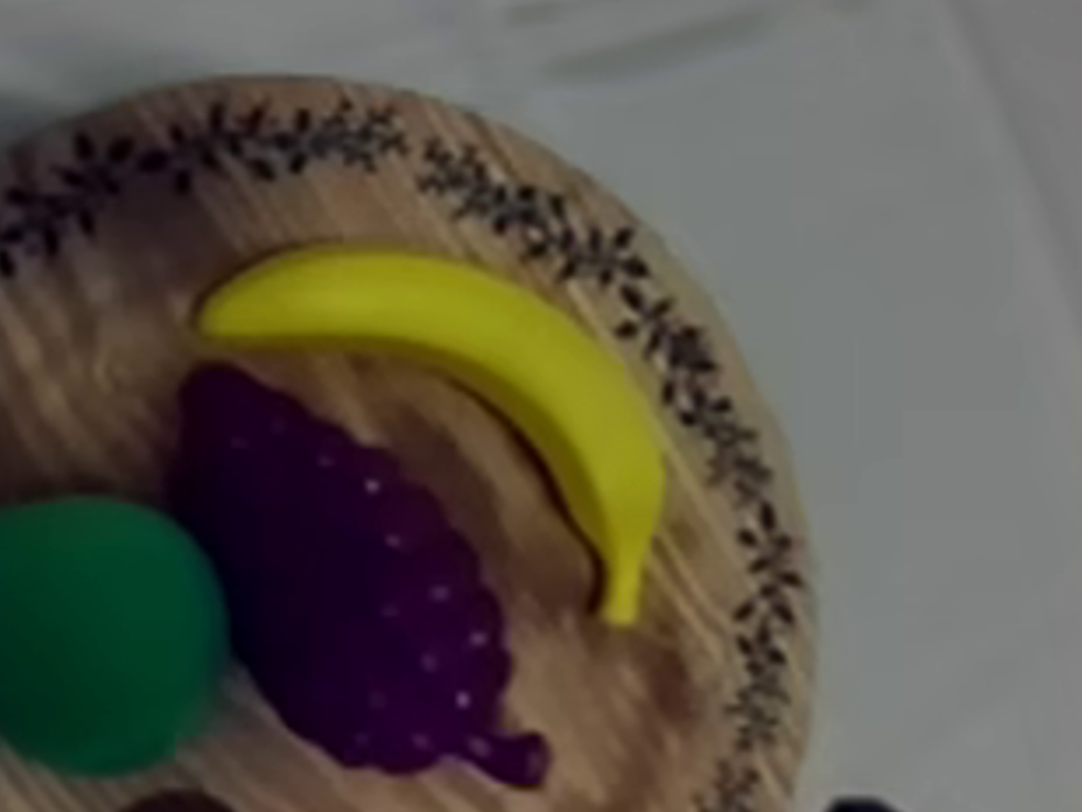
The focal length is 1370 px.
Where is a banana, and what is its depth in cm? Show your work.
Pixel: (344, 295)
Opposite edges: (284, 253), (661, 520)
Size in the image = √((661 − 284)² + (520 − 253)²) = 462 px
Physical size ≈ 11.3 cm
Distance = focal length × physical size / size in the image = 1370 × 11.3 / 462 = 33.5 cm
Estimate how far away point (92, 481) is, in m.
0.293
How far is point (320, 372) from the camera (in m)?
0.323
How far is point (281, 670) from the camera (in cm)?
28.4
